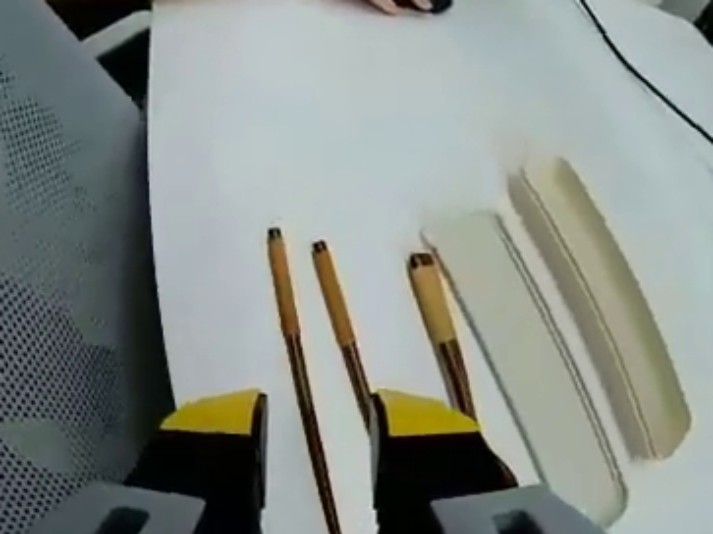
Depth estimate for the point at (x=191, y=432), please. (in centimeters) around 8.4 centimeters
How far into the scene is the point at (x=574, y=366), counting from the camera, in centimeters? around 23.9 centimeters
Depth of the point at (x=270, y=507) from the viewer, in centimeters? around 18.0 centimeters
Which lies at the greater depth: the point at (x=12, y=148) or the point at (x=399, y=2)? the point at (x=399, y=2)
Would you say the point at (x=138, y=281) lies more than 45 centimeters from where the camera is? no
